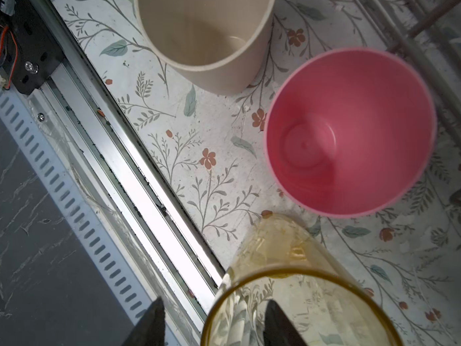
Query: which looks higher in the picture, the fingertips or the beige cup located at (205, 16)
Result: The beige cup located at (205, 16) is higher in the picture.
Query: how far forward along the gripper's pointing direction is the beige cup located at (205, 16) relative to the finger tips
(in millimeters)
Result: 154 mm or so.
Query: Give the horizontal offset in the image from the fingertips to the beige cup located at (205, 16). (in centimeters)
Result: It's 1.1 cm left.
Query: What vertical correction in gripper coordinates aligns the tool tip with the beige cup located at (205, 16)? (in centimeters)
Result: Move the gripper 12.2 cm up.
